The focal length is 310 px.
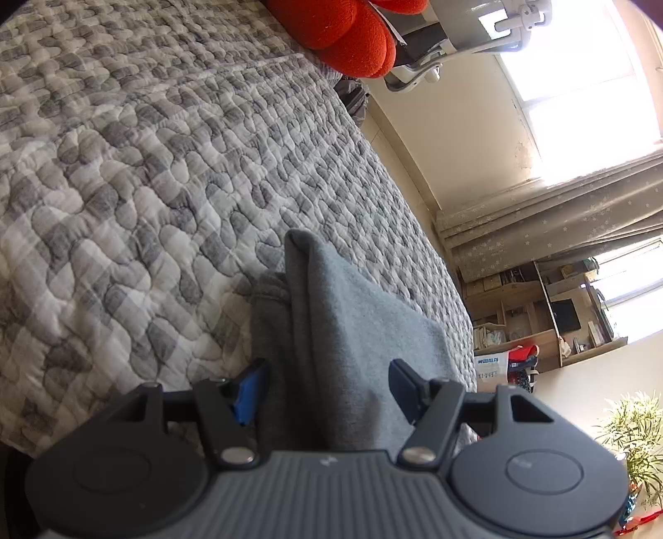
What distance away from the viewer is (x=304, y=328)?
160mm

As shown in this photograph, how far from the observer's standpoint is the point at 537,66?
4.531 ft

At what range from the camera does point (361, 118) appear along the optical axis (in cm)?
76.8

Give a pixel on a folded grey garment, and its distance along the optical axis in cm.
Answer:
(351, 327), 16.6 cm

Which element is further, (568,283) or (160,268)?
(568,283)

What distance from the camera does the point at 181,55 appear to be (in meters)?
0.185

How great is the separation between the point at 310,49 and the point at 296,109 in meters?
0.264

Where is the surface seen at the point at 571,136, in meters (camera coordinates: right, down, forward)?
(1.910, -1.217, 1.617)

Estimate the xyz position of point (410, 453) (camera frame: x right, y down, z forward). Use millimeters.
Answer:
(19, 37, 62)

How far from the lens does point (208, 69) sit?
198 millimetres

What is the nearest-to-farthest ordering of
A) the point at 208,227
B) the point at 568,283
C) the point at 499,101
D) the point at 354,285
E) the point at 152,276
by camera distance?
the point at 152,276, the point at 208,227, the point at 354,285, the point at 499,101, the point at 568,283

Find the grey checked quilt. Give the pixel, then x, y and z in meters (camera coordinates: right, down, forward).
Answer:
(144, 165), at (-0.097, -0.067, 0.134)

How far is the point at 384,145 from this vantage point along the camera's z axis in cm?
203.3

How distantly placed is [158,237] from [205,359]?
6.4cm

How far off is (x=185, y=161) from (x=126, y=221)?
2.33 inches

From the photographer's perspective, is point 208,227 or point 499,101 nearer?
point 208,227

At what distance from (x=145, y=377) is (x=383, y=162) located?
6.667 feet

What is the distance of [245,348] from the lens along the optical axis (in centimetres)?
16.1

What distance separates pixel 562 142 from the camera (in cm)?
168.3
